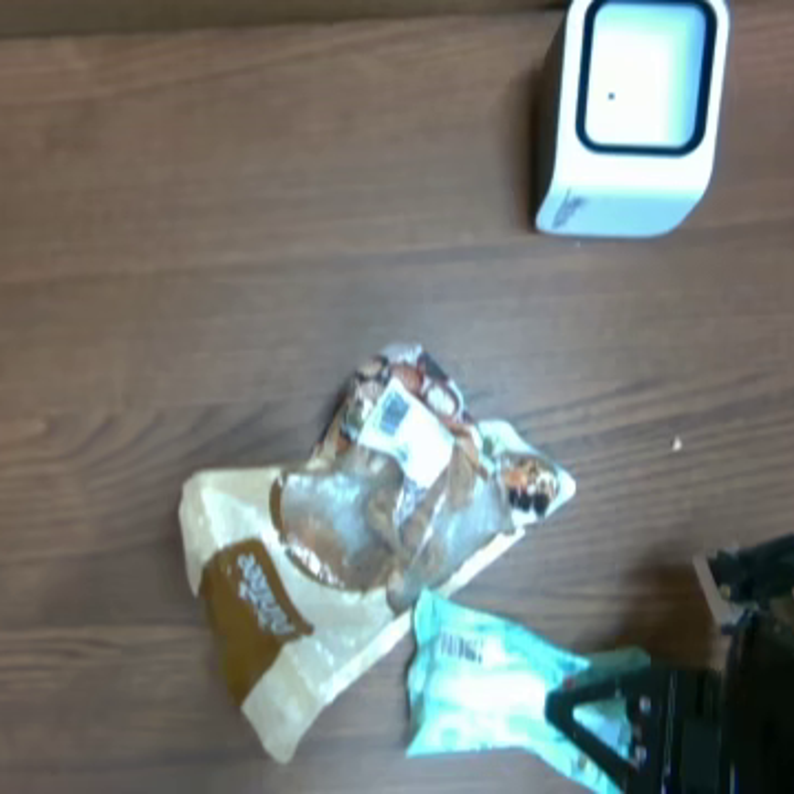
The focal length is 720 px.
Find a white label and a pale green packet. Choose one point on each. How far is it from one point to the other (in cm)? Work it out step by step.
White label: at (404, 431), depth: about 38.0 cm
Pale green packet: at (488, 671), depth: about 38.1 cm
Difference in the image plane: about 13.6 cm
Depth difference = 38.1 - 38.0 = 0.1 cm
Total distance = sqrt(difference in the image plane^2 + depth difference^2) = sqrt(13.6^2 + 0.1^2) = 13.6 cm
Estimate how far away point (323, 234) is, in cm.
45.0
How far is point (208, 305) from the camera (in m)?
0.442
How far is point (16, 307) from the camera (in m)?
0.440
